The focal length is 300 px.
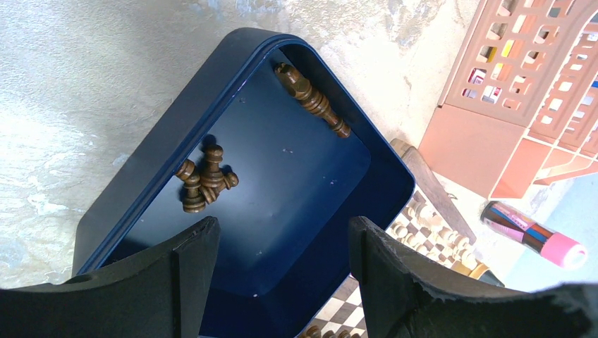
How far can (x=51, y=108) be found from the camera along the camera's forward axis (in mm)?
156

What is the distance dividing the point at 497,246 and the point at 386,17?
584 millimetres

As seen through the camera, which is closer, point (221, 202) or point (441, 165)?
point (221, 202)

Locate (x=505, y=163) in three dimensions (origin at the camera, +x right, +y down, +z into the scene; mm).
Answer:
(175, -7, 261)

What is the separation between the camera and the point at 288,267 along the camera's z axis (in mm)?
302

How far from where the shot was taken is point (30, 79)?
0.483 feet

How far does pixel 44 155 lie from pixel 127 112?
1.88 inches

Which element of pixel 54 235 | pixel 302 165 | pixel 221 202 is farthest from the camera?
pixel 302 165

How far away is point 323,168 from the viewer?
0.270 metres

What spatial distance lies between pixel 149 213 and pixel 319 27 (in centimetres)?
17.5

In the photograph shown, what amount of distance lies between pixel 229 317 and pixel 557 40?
0.340 m

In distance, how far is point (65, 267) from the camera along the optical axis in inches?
7.63

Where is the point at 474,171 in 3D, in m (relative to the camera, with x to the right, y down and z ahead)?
(0.161, 0.000, 0.283)

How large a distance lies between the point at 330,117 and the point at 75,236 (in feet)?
0.605

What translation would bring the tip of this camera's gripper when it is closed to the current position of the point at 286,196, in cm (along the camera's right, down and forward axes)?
(-0.7, -0.3, 11.4)

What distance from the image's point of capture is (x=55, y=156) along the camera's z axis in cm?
16.6

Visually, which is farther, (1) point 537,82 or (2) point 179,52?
(1) point 537,82

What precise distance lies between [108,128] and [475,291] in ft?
0.628

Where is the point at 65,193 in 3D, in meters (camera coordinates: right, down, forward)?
(-0.140, 0.013, 0.176)

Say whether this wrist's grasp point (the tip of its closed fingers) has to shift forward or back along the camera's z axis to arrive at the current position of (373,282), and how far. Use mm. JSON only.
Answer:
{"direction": "back", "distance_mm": 40}

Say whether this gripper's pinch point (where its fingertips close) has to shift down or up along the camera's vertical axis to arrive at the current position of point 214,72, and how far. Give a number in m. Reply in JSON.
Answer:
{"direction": "up", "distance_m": 0.079}

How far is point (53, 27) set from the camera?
0.143 metres

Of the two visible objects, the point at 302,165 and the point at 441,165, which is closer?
the point at 302,165

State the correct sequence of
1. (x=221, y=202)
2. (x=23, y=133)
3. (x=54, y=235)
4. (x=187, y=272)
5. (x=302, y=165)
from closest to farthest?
(x=187, y=272), (x=23, y=133), (x=54, y=235), (x=221, y=202), (x=302, y=165)

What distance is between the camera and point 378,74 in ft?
0.851

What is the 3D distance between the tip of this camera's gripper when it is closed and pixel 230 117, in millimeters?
94

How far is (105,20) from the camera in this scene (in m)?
0.152
